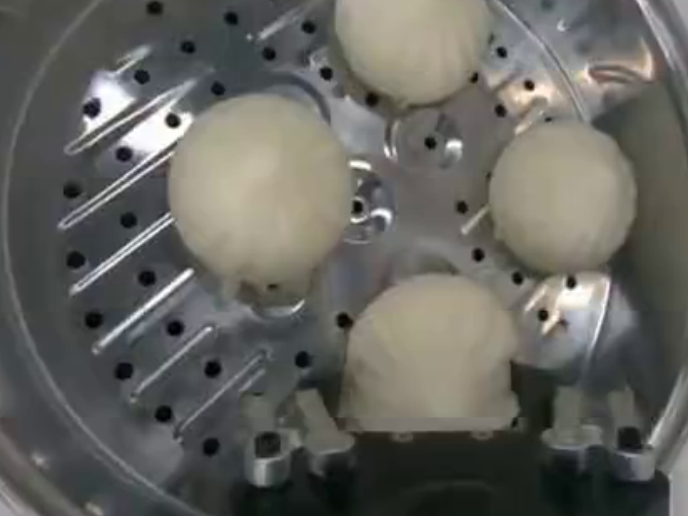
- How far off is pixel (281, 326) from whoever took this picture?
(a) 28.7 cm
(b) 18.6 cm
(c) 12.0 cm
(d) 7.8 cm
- b
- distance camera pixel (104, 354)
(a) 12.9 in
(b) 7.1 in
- b
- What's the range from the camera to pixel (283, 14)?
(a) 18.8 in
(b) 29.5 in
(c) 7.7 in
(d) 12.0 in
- c
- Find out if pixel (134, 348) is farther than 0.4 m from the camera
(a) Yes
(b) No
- b
